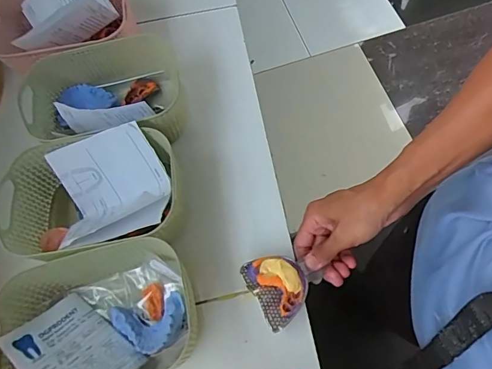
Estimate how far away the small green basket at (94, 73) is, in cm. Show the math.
Edge pixels: (18, 92), (183, 96)
True size ≈ 19.5 cm
Size in pixels = √((183 - 18)² + (96 - 92)²) = 165 px
Focal length ≈ 430 px
Distance from the camera = focal length × true size / size in pixels = 430 × 19.5 / 165 = 50.8 cm
